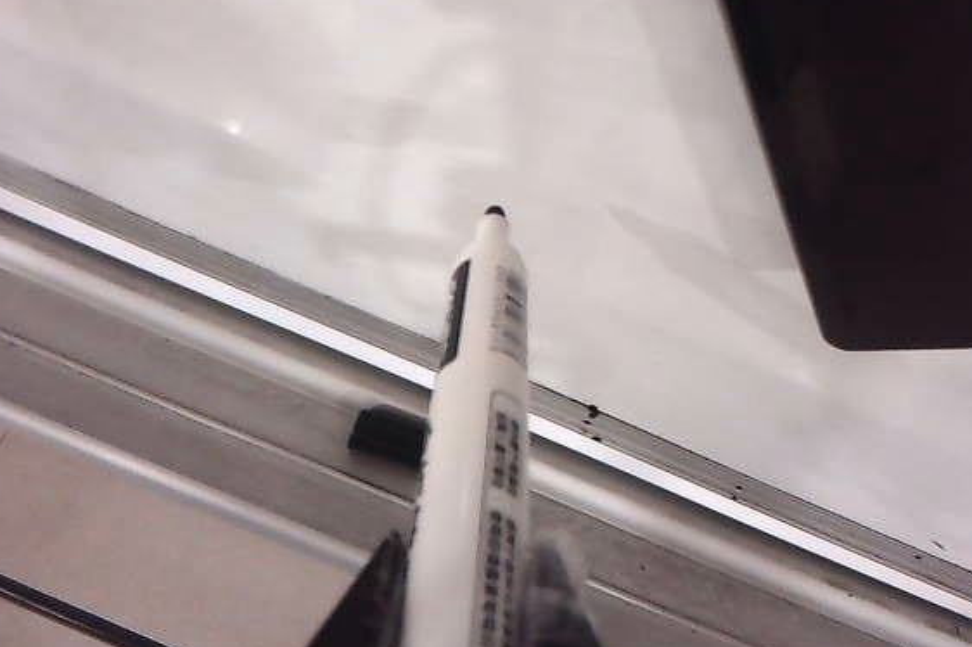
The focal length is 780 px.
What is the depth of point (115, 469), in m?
0.275
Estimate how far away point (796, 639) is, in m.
0.301
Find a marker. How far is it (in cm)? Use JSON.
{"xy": [474, 509], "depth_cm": 9.5}
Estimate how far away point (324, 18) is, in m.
0.194
